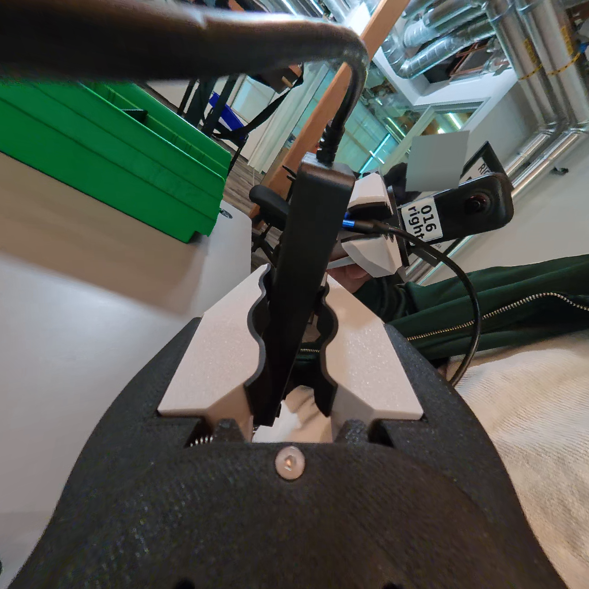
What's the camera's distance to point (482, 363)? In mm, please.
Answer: 236 millimeters.
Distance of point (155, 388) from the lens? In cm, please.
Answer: 6.9 centimeters.
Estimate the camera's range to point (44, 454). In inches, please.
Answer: 4.6 inches.
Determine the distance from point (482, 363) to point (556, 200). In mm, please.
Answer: 2994 millimeters.
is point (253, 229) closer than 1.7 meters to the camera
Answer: No.
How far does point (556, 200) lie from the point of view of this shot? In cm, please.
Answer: 216.2 centimeters.
